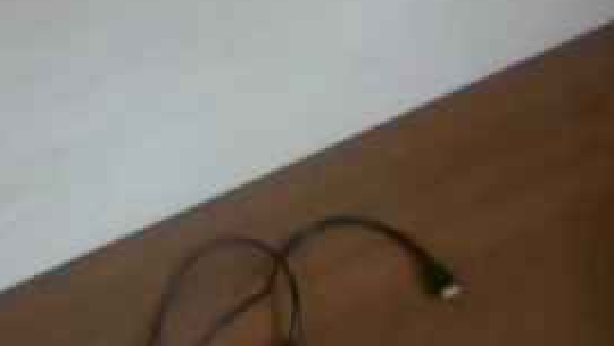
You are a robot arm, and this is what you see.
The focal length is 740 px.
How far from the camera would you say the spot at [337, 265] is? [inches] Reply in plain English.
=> In camera coordinates, the spot at [337, 265] has a depth of 25.1 in.
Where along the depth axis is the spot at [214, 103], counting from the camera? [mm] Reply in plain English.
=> In camera coordinates, the spot at [214, 103] has a depth of 590 mm.
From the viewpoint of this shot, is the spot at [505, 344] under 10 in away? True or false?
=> False
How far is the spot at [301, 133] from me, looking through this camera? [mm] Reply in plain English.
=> In camera coordinates, the spot at [301, 133] has a depth of 671 mm.
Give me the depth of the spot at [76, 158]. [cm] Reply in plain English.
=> The estimated depth of the spot at [76, 158] from the camera is 56.3 cm.
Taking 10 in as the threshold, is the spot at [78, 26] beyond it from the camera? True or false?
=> True
